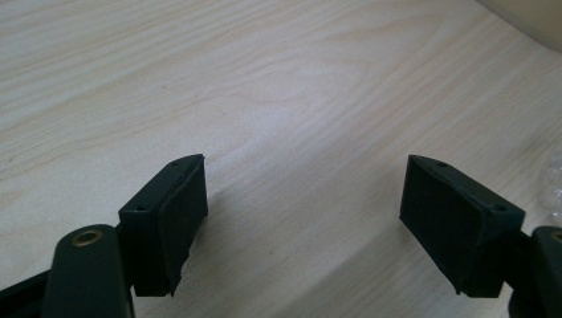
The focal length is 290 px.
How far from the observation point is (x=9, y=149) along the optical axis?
4.48 inches

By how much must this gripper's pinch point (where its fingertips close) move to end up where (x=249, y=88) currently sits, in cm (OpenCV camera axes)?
(-2.4, -4.0, 1.7)

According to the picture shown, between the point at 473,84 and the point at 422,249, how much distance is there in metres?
0.09

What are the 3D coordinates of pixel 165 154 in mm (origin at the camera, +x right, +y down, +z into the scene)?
(-47, -2, 115)

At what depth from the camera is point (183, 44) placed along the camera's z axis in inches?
5.55

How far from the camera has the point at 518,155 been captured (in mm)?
120

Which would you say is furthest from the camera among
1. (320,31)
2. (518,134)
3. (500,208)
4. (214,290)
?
(320,31)

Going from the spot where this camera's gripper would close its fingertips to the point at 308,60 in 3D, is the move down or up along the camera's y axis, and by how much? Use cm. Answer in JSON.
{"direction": "up", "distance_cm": 5.5}

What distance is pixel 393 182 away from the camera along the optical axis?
0.11m

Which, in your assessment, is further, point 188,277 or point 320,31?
point 320,31

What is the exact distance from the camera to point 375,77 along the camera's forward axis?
136 millimetres

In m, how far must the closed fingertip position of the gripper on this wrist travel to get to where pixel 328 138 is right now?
0.02

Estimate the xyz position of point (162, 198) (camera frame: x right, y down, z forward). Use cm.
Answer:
(-2.8, 0.9, 6.8)

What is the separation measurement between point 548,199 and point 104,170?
17.3 centimetres

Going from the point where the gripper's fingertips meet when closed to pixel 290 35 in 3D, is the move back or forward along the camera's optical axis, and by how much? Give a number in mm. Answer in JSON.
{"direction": "forward", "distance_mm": 33}

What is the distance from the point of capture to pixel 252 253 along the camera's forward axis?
10.0 cm

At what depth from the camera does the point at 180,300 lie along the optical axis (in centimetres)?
9.3

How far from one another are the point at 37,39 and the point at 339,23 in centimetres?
15.1

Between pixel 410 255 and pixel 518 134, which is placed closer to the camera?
pixel 410 255

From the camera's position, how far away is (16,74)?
13.0cm

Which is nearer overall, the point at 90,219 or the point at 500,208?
the point at 500,208

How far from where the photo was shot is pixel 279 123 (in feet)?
0.40

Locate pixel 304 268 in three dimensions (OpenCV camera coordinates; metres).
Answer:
(0.008, 0.037, 0.099)

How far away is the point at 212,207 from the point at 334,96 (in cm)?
7.2

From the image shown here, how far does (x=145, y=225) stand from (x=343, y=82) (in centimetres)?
10.5

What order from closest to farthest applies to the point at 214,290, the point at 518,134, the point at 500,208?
1. the point at 500,208
2. the point at 214,290
3. the point at 518,134

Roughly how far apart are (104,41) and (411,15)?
0.526 feet
